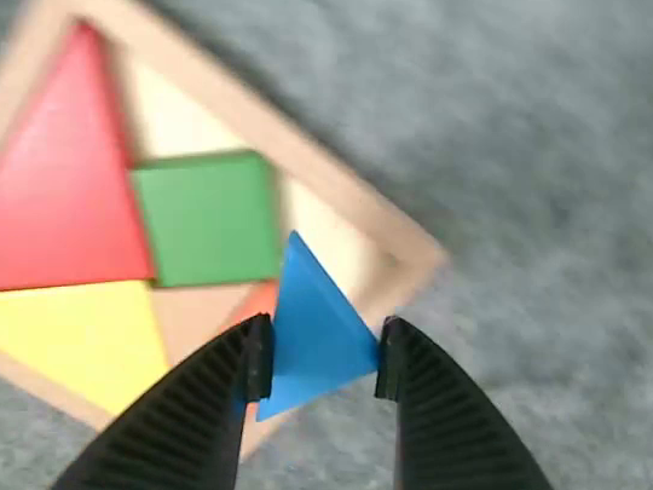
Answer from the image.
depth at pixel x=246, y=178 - 14.8 centimeters
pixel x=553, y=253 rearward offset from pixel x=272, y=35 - 2.4 centimeters
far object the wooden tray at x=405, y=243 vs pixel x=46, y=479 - pixel x=46, y=479
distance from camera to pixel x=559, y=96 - 14.7 centimeters
